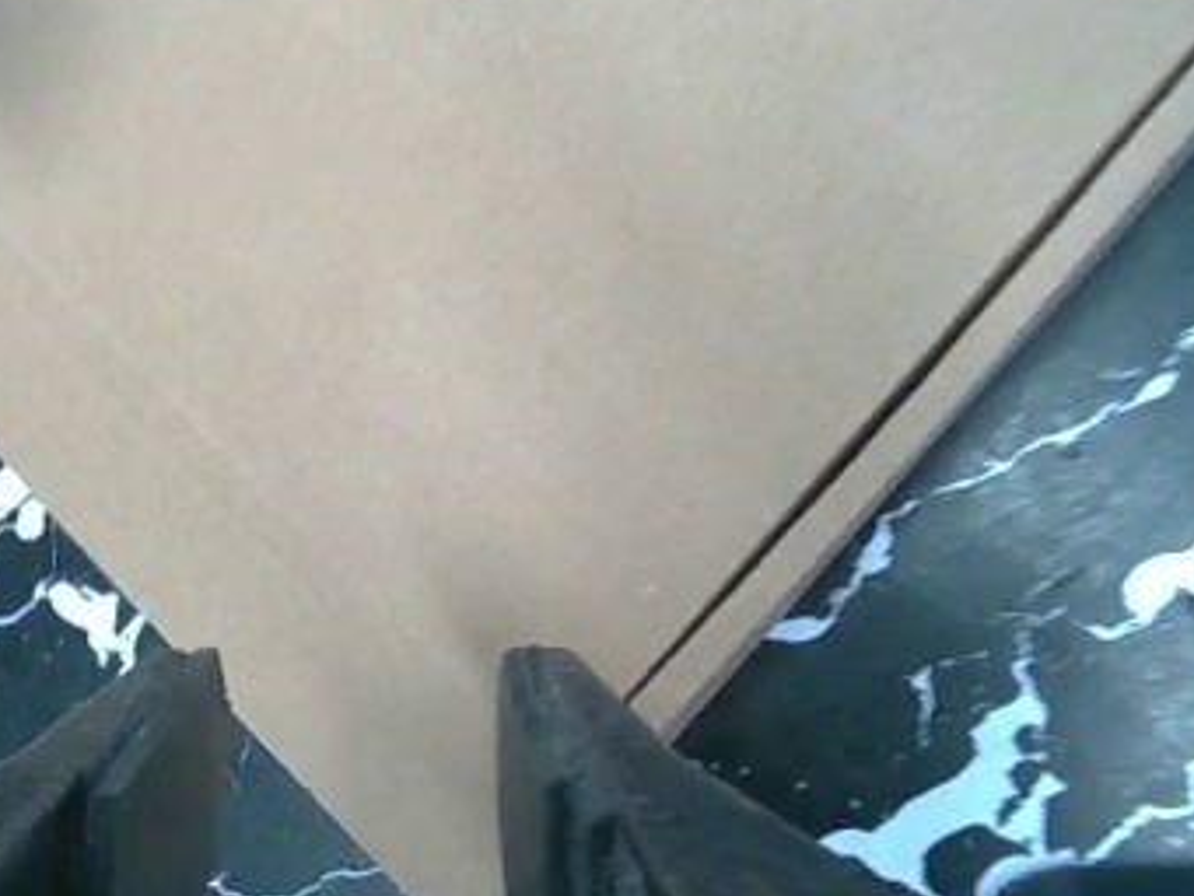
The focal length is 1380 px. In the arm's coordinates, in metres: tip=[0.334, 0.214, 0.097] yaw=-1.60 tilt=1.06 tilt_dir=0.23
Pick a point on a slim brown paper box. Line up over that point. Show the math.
Slim brown paper box: pixel (460, 141)
Where the gripper would land: (503, 680)
Error right in the picture: about -0.004 m
Error up in the picture: about 0.079 m
Picture right, in the arm's axes = (cos(yaw), sin(yaw)) = (cos(-1.60), sin(-1.60)) = (-0.029, -1.000)
Picture up, in the arm's axes = (-sin(yaw), cos(yaw)) = (1.000, -0.029)
Move = error right * picture right + error up * picture up = -0.004 * (-0.029, -1.000) + 0.079 * (1.000, -0.029) = (0.079, 0.002) m
Target = tip + move = (0.334, 0.214) + (0.079, 0.002) = (0.413, 0.216) m
Distance to move = sqrt(0.079^2 + 0.002^2) = 0.079 m
Already lined up (within 0.02 m)? 0.079 >= 0.02, so no
